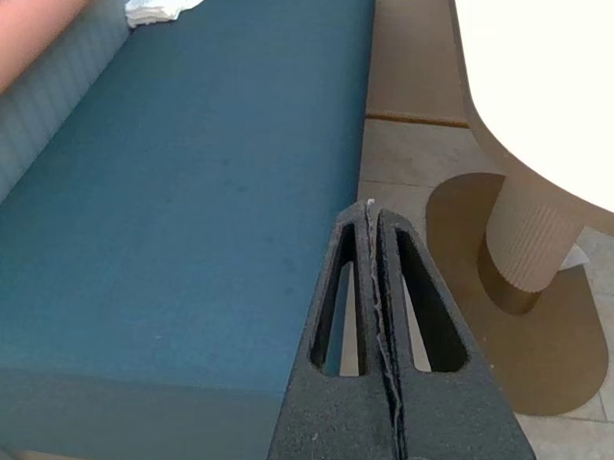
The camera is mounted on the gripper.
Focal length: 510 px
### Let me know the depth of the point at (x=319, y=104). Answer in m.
0.971 metres.

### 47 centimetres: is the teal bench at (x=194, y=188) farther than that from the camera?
Yep.

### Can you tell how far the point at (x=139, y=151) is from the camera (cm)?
87.3 centimetres.

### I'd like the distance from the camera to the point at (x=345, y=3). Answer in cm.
130.7 centimetres.

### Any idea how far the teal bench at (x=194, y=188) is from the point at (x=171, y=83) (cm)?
31.9 centimetres.

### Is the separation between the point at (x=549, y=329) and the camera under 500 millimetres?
Nope.

